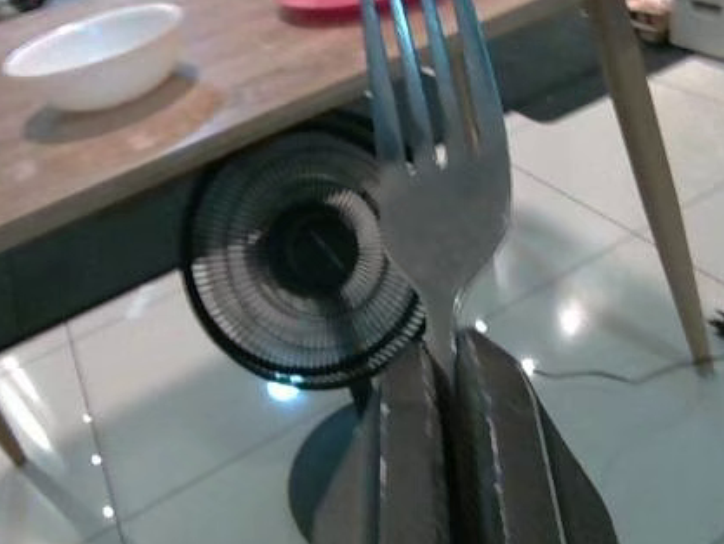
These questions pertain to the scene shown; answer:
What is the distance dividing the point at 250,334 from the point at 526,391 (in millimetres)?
707

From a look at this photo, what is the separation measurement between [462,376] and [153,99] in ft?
1.791

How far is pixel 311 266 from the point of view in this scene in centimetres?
78.7

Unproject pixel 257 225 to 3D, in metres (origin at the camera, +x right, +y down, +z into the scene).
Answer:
(-0.112, -0.050, 0.772)

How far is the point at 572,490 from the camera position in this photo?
0.072 m

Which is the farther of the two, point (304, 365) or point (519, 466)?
point (304, 365)

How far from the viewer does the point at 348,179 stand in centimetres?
78.7

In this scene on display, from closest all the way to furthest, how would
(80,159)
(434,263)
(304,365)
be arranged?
(434,263)
(80,159)
(304,365)

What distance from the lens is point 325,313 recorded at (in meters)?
0.797

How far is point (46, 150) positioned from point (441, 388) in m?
0.522

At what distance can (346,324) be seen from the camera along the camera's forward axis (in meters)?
0.802

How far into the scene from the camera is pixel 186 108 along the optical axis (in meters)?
0.548

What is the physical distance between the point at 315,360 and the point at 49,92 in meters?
0.382

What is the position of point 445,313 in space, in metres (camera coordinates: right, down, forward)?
(0.013, 0.006, 0.108)

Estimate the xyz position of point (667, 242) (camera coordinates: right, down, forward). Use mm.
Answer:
(405, -39, 933)

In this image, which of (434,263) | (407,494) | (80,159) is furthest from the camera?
(80,159)

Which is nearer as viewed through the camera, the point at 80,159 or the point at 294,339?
the point at 80,159

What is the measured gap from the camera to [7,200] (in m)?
0.484

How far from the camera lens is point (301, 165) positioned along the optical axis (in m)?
0.766

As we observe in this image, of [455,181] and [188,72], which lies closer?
[455,181]

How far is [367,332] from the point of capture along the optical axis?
80.7 cm

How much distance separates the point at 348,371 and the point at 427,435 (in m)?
0.725

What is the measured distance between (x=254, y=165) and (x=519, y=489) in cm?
71.4
